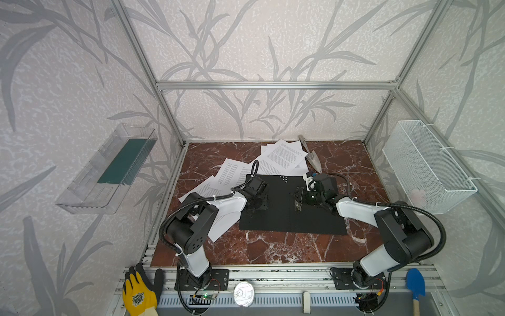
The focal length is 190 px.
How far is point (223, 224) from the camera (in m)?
0.91
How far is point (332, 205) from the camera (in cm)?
68.8
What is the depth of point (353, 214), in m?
0.61
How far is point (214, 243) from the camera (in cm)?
84.7
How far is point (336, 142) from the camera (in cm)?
124.0
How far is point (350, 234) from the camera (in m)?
0.87
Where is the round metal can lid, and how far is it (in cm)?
(243, 292), 68.1 cm
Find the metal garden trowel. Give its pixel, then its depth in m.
(311, 155), 1.161 m
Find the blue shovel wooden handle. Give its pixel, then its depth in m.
(415, 279), 0.766 m
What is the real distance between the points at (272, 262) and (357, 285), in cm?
33.0
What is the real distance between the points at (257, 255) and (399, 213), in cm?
55.9
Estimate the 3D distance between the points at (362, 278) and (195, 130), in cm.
111.5
